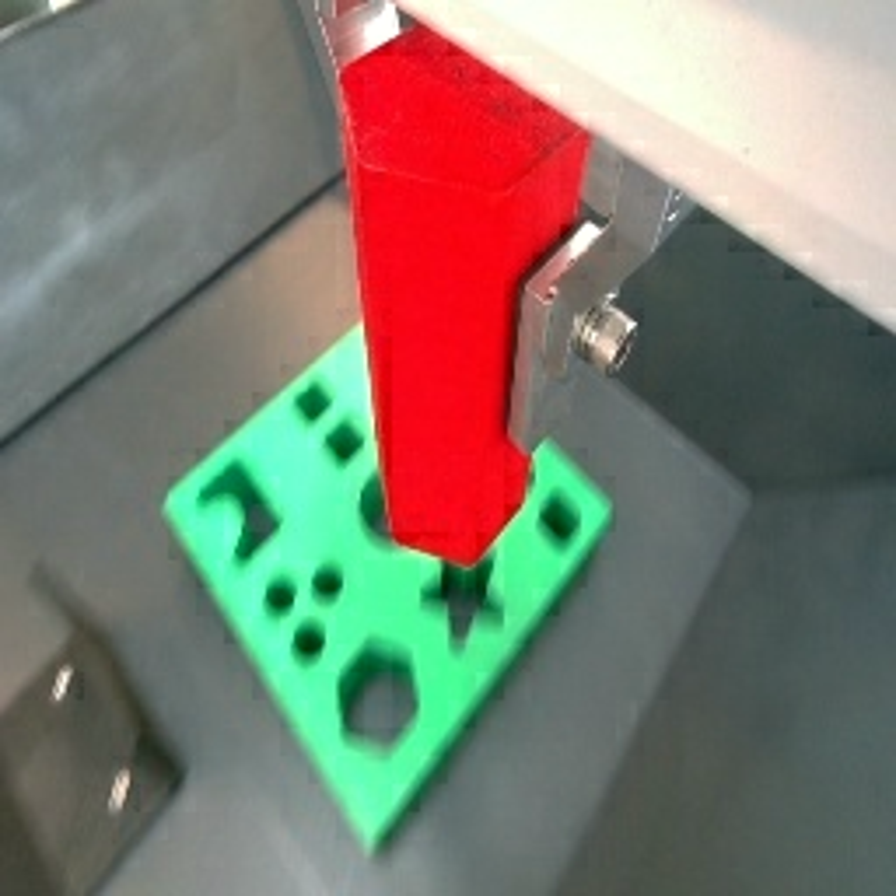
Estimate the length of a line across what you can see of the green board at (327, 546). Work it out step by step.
Actual size ≈ 24.0 cm
Edges: (209, 457), (500, 676)
Apparent size = √((500 − 209)² + (676 − 457)²) = 364 px
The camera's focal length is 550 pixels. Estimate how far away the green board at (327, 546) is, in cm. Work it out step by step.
Distance = focal length × actual size / apparent size = 550 × 24.0 / 364 = 36.3 cm
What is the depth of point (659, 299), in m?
0.443
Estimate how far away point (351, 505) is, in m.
0.389
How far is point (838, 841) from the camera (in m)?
0.259
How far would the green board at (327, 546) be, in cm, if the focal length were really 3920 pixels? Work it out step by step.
Distance = focal length × actual size / apparent size = 3920 × 24.0 / 364 = 258.5 cm
